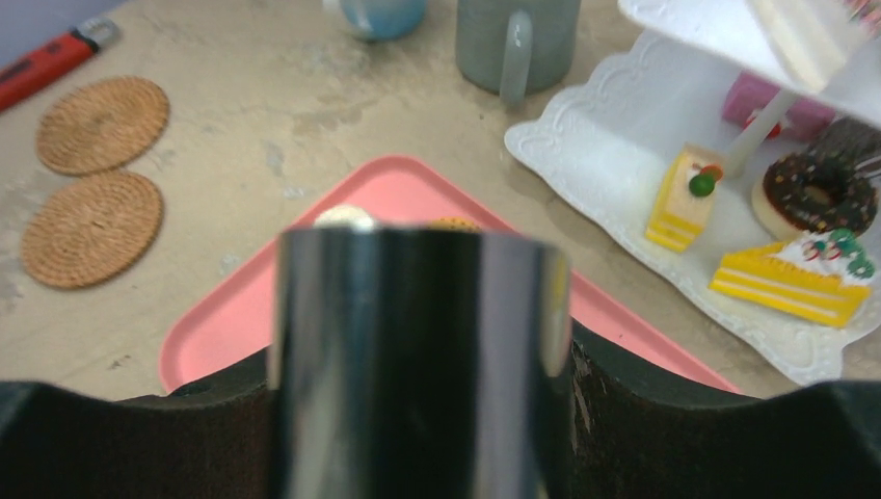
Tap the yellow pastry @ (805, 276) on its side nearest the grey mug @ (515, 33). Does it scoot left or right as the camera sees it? Right.
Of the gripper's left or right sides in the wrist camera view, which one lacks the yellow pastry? Left.
